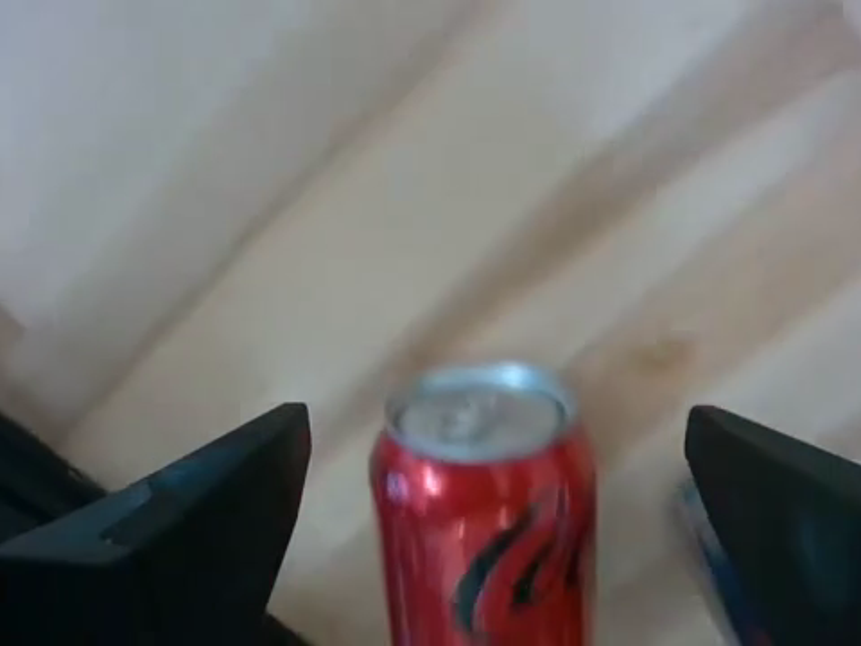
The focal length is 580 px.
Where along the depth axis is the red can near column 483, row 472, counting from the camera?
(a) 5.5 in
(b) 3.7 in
a
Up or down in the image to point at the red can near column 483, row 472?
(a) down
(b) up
a
